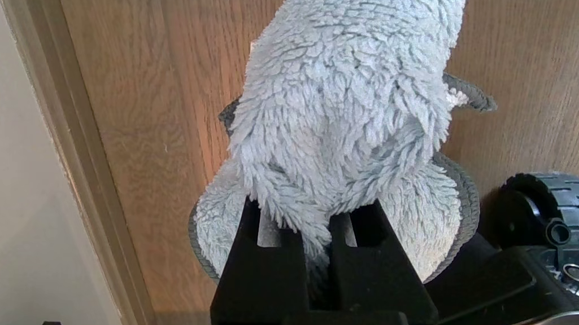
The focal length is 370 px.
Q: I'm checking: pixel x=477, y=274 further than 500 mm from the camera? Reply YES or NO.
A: NO
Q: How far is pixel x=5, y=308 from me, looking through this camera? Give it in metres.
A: around 0.350 m
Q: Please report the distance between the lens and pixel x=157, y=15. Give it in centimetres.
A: around 41.2 cm
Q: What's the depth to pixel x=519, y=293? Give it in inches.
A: around 13.3 in
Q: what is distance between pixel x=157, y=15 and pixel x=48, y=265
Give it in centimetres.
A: around 31.4 cm
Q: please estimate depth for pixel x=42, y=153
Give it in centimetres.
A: around 39.4 cm
